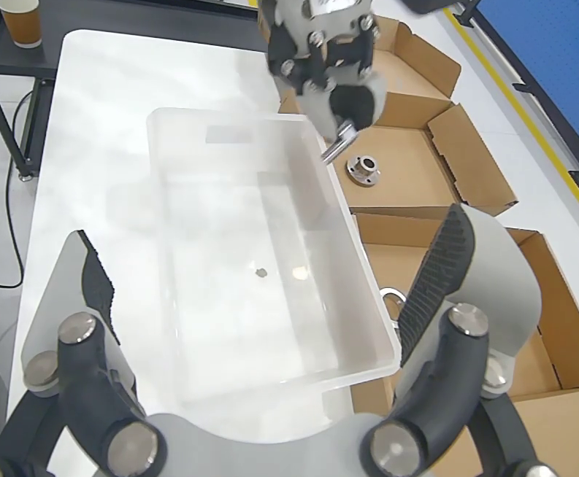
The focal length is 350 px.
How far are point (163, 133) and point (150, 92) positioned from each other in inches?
4.42

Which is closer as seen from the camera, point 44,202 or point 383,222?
point 44,202

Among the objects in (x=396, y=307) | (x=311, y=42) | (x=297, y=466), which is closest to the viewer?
(x=297, y=466)

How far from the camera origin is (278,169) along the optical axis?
18.19 inches

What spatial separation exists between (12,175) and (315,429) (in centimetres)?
109.8

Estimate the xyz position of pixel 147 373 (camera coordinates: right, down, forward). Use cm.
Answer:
(-12.7, 11.9, 32.4)

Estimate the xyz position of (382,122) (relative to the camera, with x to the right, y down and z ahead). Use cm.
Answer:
(16.1, -20.1, 59.7)

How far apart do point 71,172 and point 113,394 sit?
0.380m

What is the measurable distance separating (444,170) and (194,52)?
17.91 inches

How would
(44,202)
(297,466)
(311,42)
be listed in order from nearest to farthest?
1. (297,466)
2. (311,42)
3. (44,202)

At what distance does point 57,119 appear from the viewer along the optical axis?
392 millimetres

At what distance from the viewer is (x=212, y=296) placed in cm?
37.1

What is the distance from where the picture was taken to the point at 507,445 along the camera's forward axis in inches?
2.88

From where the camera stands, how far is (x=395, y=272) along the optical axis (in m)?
0.463

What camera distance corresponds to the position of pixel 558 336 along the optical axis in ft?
1.495

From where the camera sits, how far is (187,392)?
1.085 feet

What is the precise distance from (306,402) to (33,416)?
316mm

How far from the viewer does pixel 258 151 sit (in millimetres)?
444

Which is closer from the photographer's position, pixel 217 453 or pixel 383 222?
pixel 217 453

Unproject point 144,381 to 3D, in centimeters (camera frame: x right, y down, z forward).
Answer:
(-12.8, 12.5, 32.0)

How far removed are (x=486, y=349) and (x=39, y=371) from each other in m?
0.095

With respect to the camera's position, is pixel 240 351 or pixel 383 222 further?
pixel 383 222

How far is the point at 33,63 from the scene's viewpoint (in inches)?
24.72
